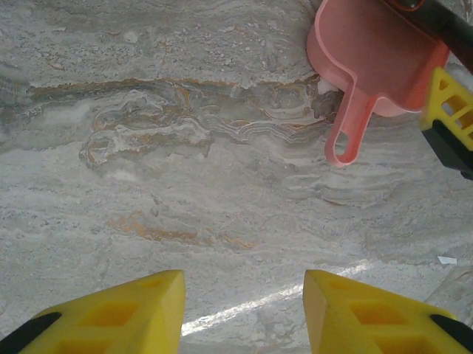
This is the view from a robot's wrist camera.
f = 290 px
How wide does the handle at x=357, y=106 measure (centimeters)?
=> 2.5 centimeters
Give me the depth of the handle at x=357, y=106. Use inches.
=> The camera is 9.8 inches from the handle at x=357, y=106.
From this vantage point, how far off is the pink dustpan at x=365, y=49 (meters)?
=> About 0.261 meters.
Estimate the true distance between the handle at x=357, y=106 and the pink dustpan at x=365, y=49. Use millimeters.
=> roughly 58 millimeters
